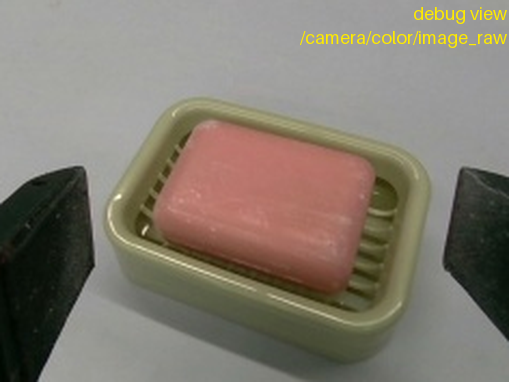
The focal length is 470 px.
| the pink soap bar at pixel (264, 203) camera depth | 6.8 inches. |
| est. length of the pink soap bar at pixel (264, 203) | 2.9 inches. |
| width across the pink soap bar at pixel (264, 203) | 2.1 inches. |
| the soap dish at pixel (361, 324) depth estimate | 6.3 inches. |
